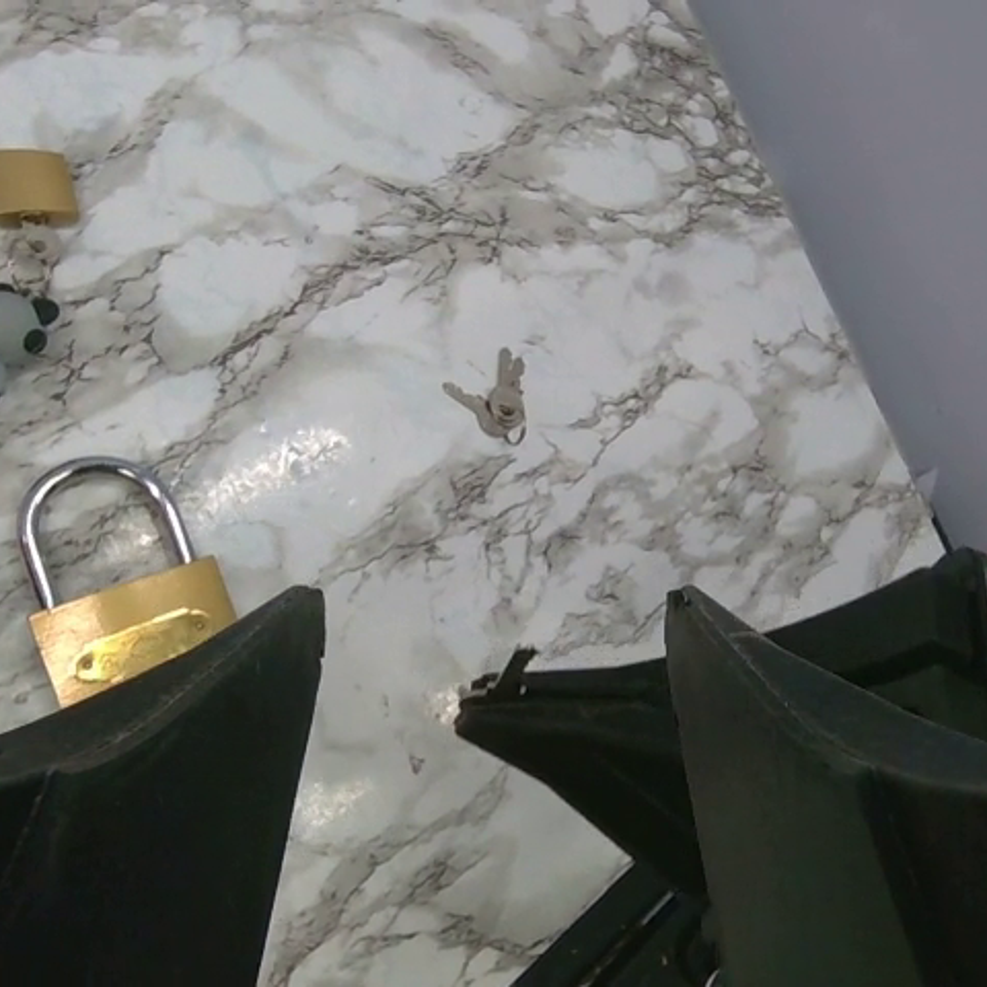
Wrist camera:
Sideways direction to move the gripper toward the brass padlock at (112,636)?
Left
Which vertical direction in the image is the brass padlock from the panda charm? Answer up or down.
Down
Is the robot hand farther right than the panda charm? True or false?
True
